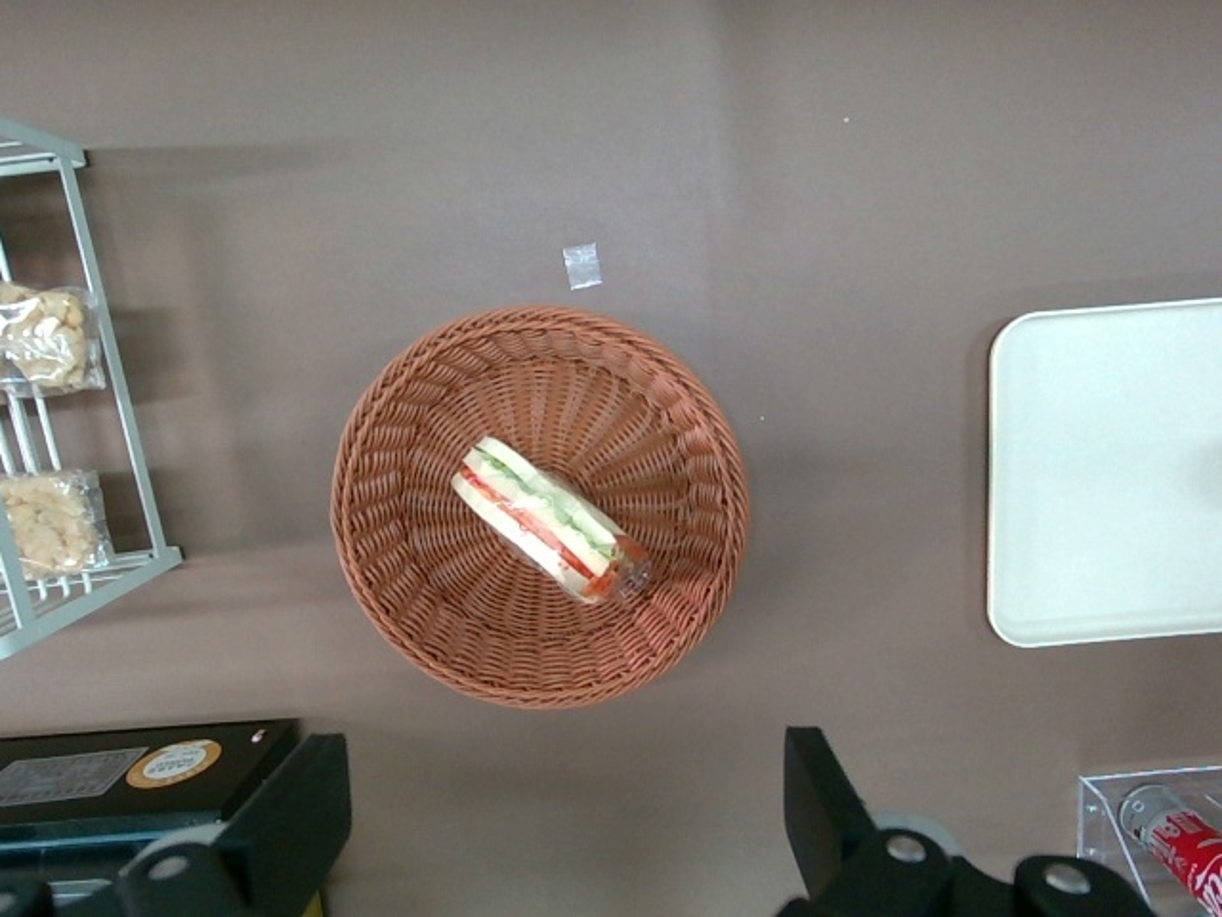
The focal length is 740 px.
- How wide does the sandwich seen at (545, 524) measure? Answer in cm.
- approximately 5 cm
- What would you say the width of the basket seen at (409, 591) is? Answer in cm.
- approximately 30 cm
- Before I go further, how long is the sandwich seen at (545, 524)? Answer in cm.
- approximately 17 cm
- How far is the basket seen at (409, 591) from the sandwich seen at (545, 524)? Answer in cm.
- approximately 15 cm
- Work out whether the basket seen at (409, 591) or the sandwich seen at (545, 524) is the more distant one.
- the basket
